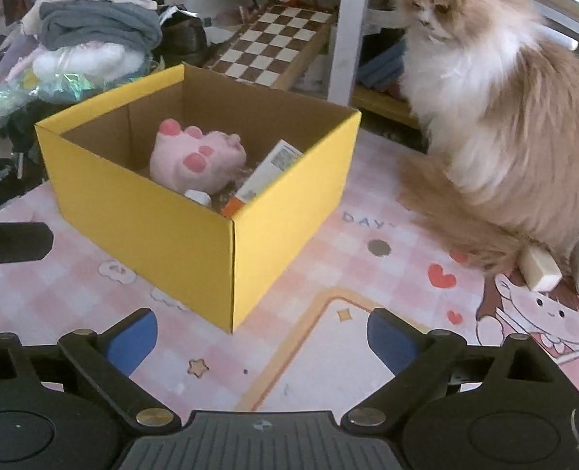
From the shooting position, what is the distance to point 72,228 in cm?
33.4

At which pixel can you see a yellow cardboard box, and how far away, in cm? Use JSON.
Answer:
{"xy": [156, 214], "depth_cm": 23.0}

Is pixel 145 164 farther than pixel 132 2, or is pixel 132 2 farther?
pixel 132 2

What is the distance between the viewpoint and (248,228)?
0.22 metres

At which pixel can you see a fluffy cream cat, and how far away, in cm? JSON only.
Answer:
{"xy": [499, 113], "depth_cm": 32.6}

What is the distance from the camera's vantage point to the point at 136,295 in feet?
0.95

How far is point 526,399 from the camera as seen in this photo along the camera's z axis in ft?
0.18

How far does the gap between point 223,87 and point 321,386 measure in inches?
13.33

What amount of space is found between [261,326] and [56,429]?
24.4 centimetres

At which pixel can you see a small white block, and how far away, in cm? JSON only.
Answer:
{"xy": [540, 269], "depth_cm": 34.0}

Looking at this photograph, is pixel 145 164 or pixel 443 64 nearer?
pixel 443 64

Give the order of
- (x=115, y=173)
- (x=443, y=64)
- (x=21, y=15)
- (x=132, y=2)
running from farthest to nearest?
1. (x=21, y=15)
2. (x=132, y=2)
3. (x=443, y=64)
4. (x=115, y=173)

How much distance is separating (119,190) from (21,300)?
0.15 metres

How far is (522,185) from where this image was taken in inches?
12.79

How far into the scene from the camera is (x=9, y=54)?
60.3 centimetres

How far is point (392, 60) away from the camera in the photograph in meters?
0.58

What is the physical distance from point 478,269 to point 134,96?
1.421 feet

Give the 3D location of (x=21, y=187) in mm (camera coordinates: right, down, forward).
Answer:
(-1013, -178, 1089)

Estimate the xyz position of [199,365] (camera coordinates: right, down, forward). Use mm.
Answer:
(-66, 98, 253)

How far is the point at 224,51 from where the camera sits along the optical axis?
567 millimetres

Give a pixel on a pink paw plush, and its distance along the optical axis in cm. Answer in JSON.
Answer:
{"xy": [195, 158], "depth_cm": 33.0}
